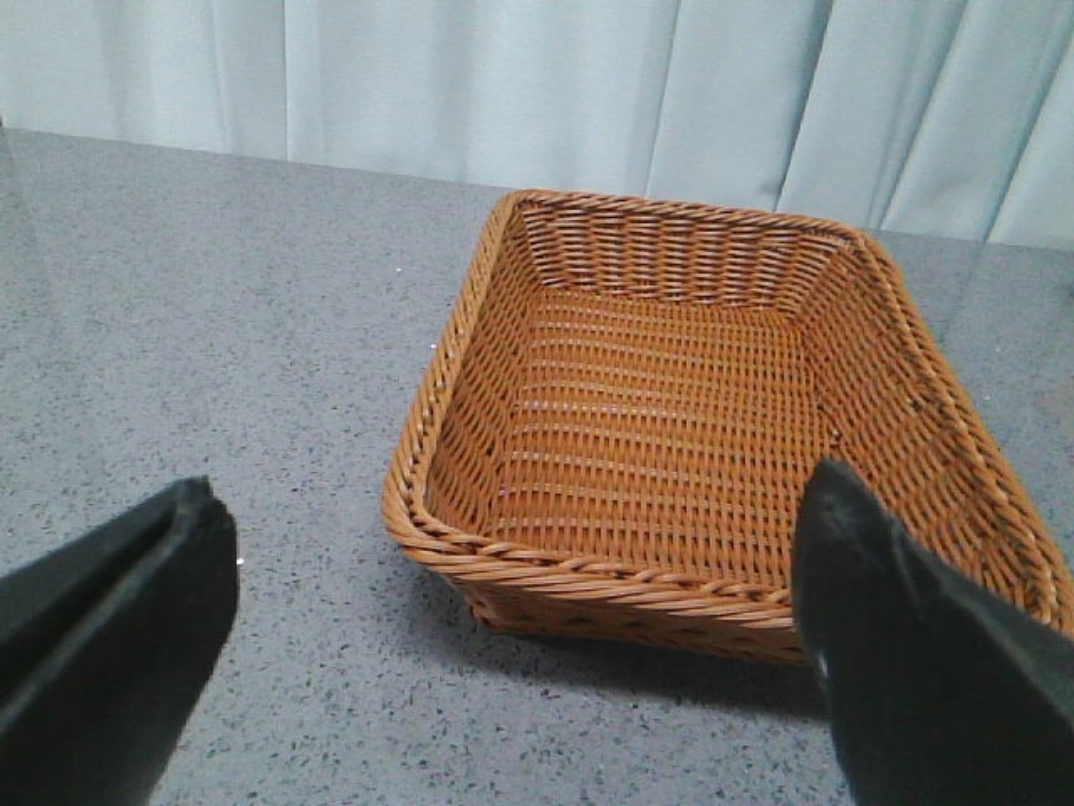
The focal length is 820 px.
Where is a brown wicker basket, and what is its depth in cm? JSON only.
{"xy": [672, 405], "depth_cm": 44.7}
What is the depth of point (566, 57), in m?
0.670
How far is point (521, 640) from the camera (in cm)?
32.1
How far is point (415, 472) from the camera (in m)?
0.298
